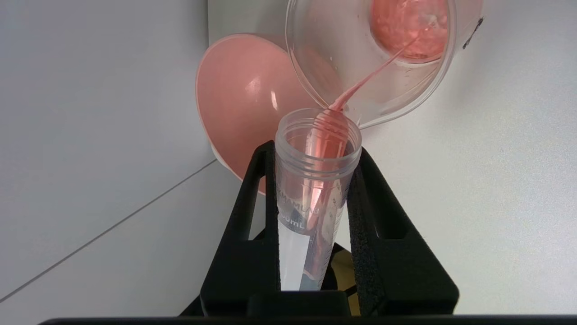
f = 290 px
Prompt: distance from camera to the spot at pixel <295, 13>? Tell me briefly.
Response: Relative to the camera, the spot at pixel <295, 13> sits at a depth of 15.3 cm.

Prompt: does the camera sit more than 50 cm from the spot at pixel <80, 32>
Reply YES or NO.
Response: NO

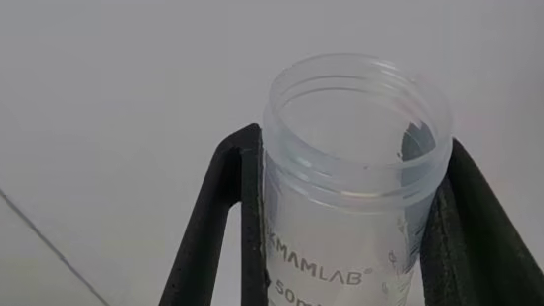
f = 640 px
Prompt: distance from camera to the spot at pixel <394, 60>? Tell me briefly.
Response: Relative to the camera, the spot at pixel <394, 60> sits at a depth of 26.8 cm.

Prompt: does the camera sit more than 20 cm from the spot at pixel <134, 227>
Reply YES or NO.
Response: YES

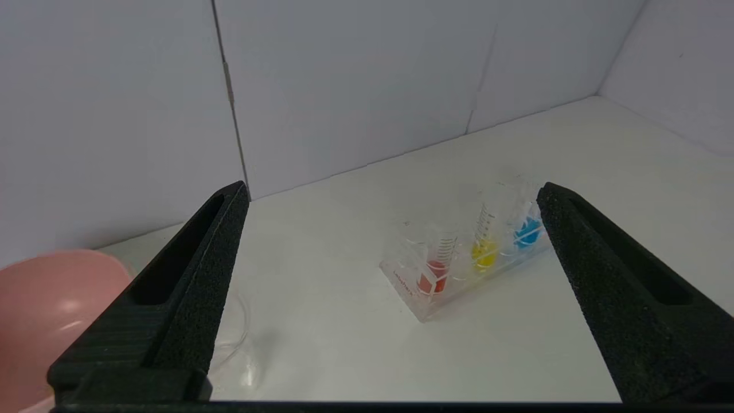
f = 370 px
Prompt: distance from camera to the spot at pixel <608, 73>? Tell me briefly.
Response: Relative to the camera, the spot at pixel <608, 73> sits at a depth of 80.6 cm.

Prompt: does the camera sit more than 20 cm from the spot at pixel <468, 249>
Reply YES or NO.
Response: YES

